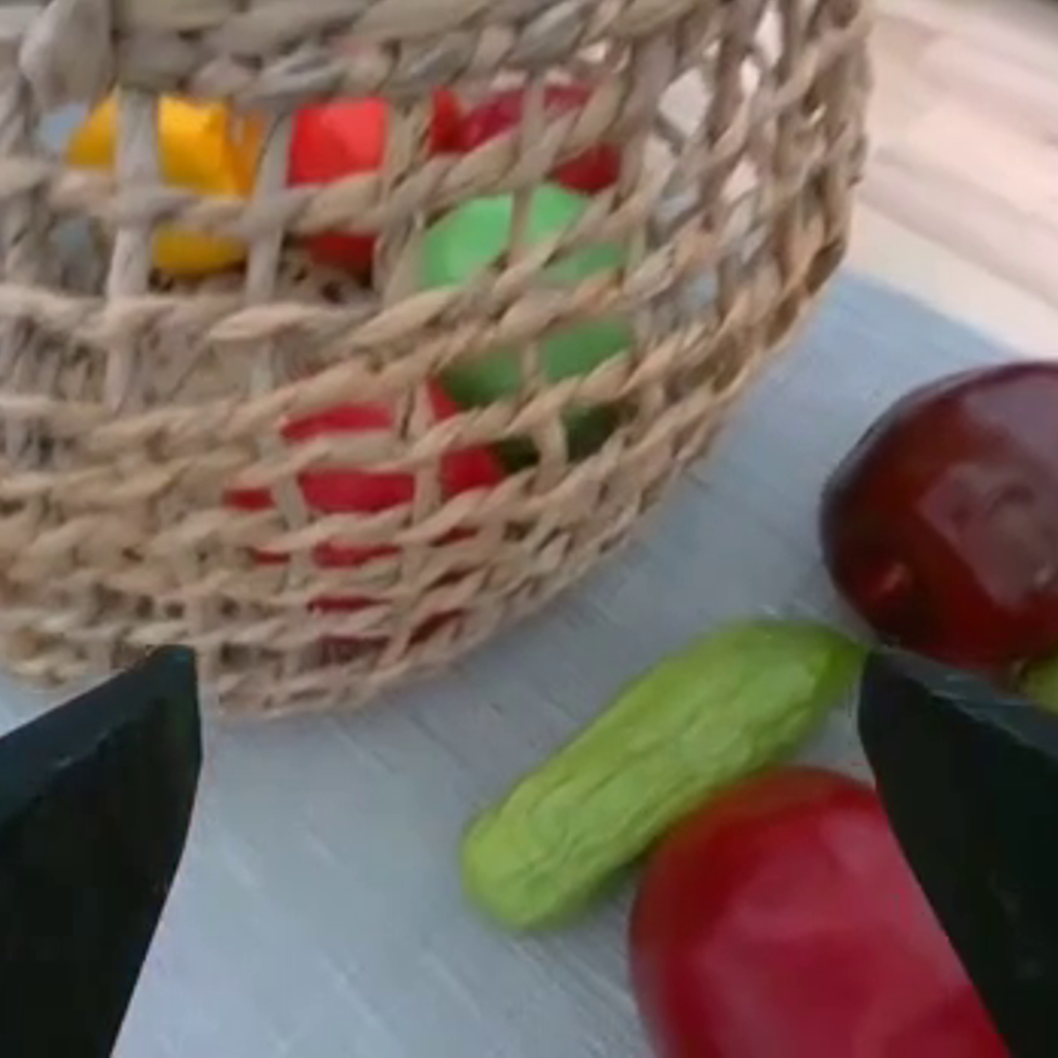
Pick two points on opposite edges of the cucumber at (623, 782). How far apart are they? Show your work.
Actual size ≈ 12.0 cm
Endpoints: (468, 898), (831, 627)
Size in pixels = sqrt((831 - 468)^2 + (898 - 627)^2) = 453 px
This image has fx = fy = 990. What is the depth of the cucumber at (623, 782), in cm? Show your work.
Depth = focal length * actual size / size in pixels = 990 * 12.0 / 453 = 26.2 cm
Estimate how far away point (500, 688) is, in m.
0.305
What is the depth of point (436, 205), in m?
0.167
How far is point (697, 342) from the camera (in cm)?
21.4
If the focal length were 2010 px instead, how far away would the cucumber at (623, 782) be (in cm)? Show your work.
Depth = focal length * actual size / size in pixels = 2010 * 12.0 / 453 = 53.2 cm
